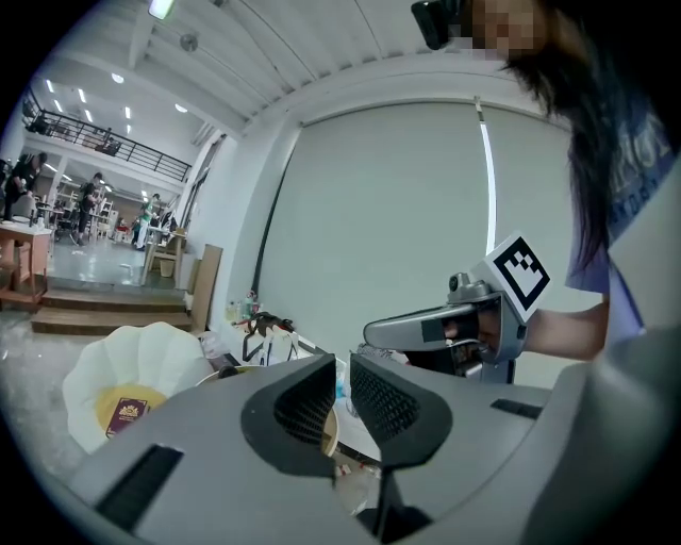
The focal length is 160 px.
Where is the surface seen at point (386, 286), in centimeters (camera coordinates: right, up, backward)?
(24.2, -7.0, -87.0)

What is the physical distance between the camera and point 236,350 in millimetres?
1120

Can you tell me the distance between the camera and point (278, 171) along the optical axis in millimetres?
1378

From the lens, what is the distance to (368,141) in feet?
3.327

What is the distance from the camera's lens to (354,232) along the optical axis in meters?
0.997

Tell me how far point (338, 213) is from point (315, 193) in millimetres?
319

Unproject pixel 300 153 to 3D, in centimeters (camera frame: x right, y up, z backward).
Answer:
(-42.0, 119.7, -135.4)

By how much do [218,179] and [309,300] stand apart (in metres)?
2.355

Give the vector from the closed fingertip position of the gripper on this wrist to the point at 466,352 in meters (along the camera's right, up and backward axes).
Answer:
(0.132, -0.036, -0.035)

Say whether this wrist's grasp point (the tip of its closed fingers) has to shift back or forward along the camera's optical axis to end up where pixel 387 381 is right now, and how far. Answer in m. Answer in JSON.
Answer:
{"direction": "back", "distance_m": 0.038}

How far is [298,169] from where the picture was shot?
1.332 m

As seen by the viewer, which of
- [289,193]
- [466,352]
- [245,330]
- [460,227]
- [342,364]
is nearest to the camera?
[466,352]

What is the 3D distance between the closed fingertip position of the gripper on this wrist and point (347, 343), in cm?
92.0

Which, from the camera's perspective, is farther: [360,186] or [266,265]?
[266,265]

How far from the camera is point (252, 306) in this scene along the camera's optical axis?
53.04 inches

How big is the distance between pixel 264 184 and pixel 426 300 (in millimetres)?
1609

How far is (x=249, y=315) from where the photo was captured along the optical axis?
1326mm

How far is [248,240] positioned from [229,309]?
0.642 m

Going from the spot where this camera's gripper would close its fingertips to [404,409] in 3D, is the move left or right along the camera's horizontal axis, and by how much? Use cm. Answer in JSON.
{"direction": "right", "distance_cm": 2.0}

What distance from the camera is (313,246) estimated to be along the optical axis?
1145mm

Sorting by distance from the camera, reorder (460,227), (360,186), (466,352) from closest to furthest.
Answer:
(466,352) → (460,227) → (360,186)

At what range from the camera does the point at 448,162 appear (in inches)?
29.43

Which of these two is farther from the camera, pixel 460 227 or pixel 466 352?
pixel 460 227

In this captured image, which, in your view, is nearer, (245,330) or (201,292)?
(245,330)

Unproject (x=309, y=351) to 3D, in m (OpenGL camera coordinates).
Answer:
(-0.254, -0.585, -1.129)

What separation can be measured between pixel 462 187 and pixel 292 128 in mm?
1748

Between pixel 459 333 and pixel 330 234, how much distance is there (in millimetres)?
1029
